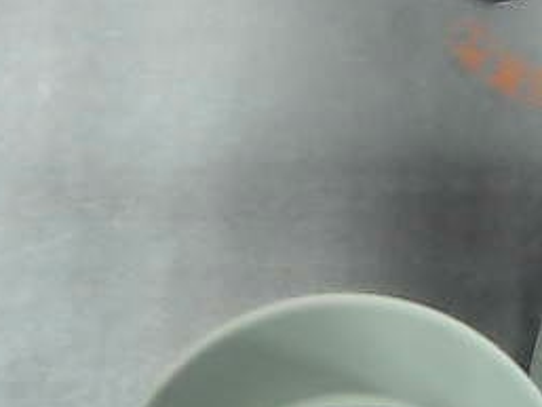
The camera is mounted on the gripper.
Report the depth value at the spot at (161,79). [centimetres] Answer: 43.8 centimetres, roughly.
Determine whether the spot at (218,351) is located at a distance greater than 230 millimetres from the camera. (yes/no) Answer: no
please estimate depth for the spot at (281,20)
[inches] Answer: Its depth is about 17.2 inches.
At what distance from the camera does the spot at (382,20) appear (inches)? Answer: Depth: 17.0 inches.
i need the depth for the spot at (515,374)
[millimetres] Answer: Close to 117 millimetres.
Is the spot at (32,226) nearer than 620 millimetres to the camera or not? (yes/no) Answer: yes
